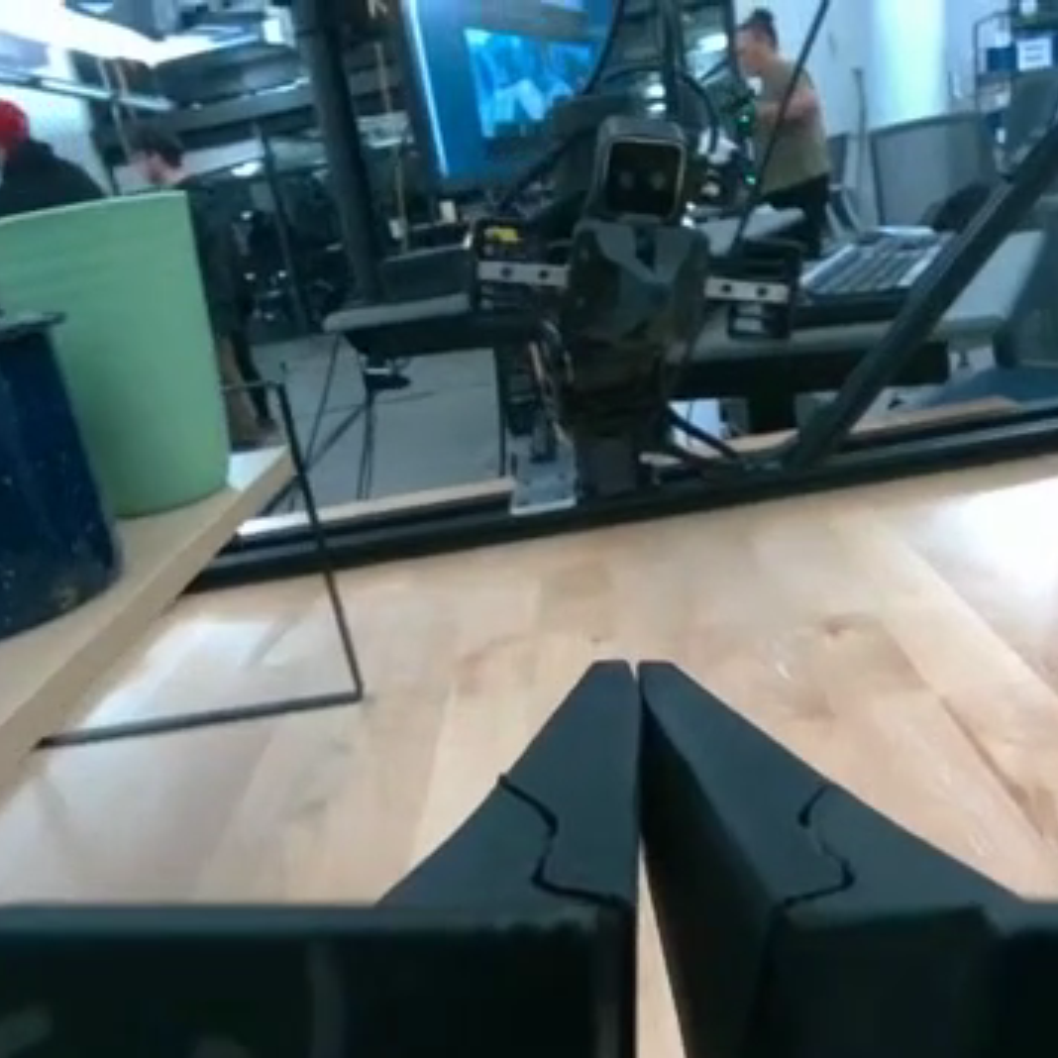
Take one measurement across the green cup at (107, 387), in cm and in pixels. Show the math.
Actual size ≈ 12.3 cm
Endpoints: (73, 205), (132, 514)
Size in the image = √((132 - 73)² + (514 - 205)²) = 315 px
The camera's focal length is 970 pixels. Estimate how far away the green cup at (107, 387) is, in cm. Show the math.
Depth = focal length · actual size / size in the image = 970 · 12.3 / 315 = 37.9 cm
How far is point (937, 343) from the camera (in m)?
0.84
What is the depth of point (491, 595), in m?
0.64
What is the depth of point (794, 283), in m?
0.54
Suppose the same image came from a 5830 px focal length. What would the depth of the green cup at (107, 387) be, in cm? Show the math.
Depth = focal length · actual size / size in the image = 5830 · 12.3 / 315 = 227.6 cm
